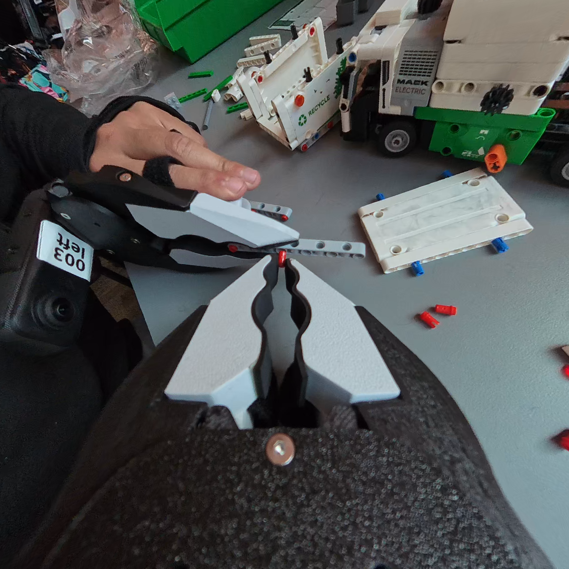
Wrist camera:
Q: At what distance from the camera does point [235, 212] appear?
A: approx. 140 mm
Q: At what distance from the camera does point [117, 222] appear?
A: approx. 150 mm
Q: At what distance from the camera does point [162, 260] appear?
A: approx. 190 mm
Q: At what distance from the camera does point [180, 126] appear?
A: approx. 178 mm
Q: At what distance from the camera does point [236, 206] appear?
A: approx. 142 mm
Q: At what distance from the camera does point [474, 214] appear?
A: approx. 154 mm
